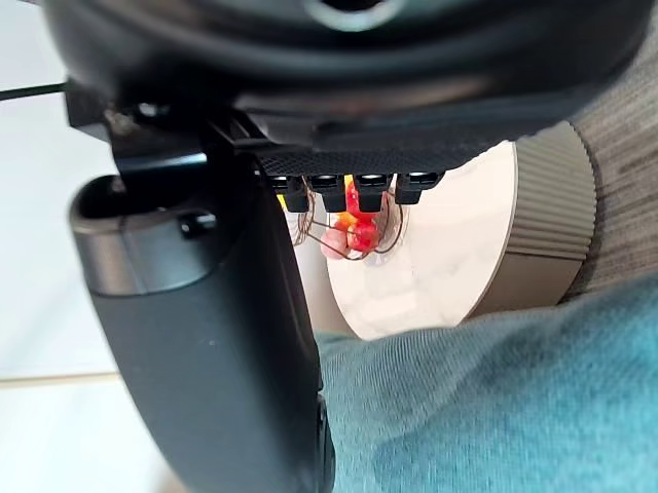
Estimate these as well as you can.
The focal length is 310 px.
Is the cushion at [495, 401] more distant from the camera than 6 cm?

yes

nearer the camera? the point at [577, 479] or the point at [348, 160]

the point at [348, 160]

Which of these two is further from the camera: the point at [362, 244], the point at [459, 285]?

the point at [362, 244]

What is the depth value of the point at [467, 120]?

5.2 cm

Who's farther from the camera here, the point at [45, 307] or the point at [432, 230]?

the point at [45, 307]

